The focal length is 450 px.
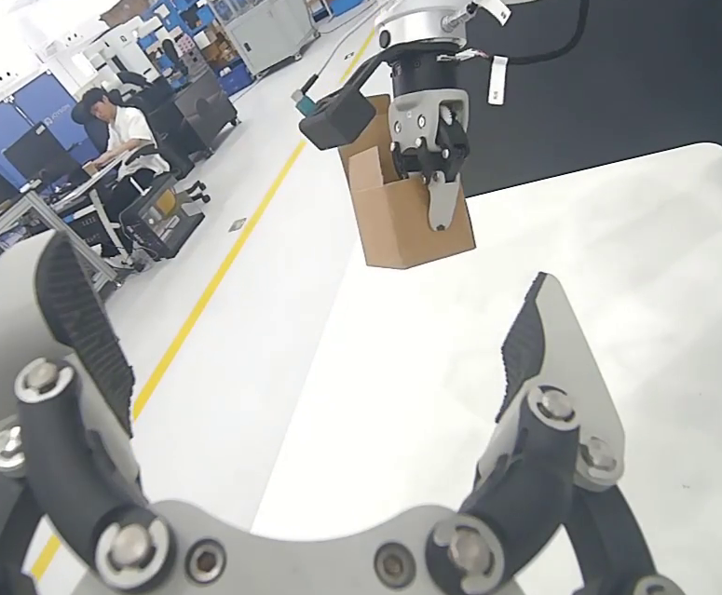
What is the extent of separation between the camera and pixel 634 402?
489 millimetres

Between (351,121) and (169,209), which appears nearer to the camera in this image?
(351,121)

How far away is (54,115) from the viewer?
15.652 ft

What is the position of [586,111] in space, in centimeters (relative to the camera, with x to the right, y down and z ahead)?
(59.2, -48.8, 119.1)

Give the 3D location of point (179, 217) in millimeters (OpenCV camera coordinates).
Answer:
(-1357, -594, 3172)

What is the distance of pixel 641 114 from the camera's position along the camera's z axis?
1.17 meters

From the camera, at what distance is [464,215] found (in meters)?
0.43

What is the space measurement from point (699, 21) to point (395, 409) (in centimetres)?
111.9

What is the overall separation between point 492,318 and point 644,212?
0.25m

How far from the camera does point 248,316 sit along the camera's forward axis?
2.13 meters

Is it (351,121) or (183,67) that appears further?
(183,67)

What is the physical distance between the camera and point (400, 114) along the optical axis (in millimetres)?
393

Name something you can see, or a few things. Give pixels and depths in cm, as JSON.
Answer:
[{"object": "table", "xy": [713, 376], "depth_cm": 47.1}, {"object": "carton", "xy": [415, 225], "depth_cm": 41.3}]

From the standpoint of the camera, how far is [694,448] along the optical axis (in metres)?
0.44

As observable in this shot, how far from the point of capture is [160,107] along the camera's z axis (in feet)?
12.99

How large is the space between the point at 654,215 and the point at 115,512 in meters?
0.73

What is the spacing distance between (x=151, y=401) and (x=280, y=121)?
3.09 metres

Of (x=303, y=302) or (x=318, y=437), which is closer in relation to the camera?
(x=318, y=437)
